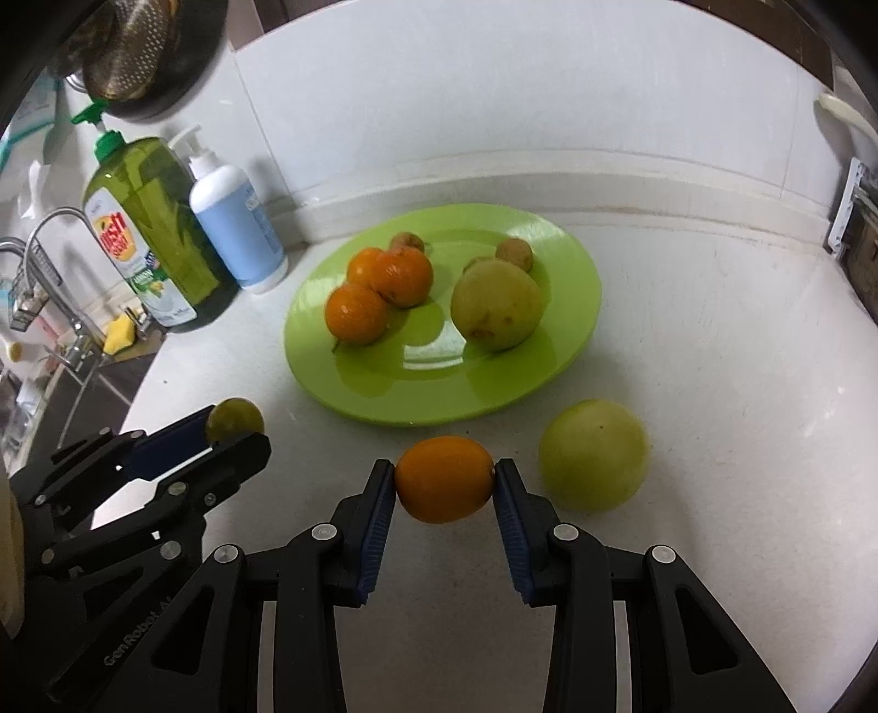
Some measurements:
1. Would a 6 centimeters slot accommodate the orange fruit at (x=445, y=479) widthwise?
yep
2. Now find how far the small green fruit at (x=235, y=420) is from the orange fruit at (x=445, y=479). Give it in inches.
~3.6 inches
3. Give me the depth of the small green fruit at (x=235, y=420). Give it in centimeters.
~12.3 centimeters
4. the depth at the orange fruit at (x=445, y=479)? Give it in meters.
~0.106 meters
